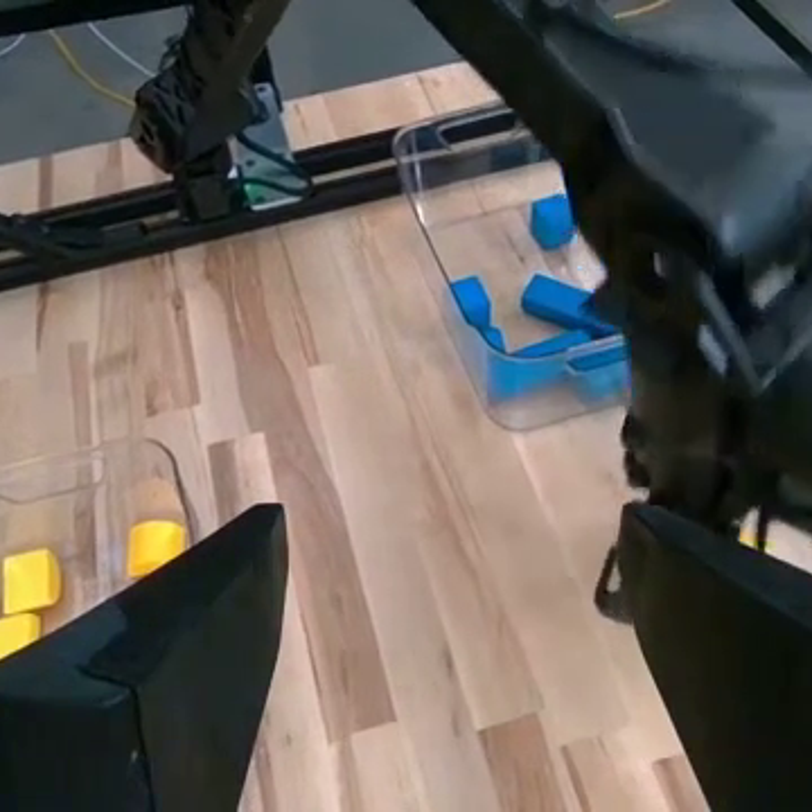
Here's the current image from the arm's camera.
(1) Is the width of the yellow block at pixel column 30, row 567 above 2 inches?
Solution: No
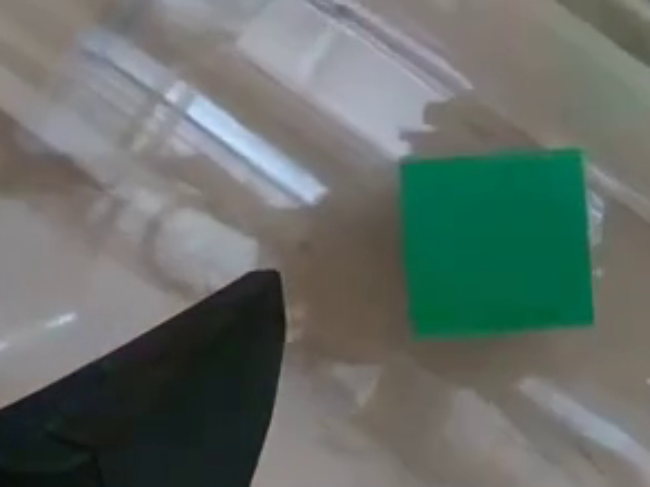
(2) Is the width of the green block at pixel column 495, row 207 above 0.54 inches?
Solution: Yes
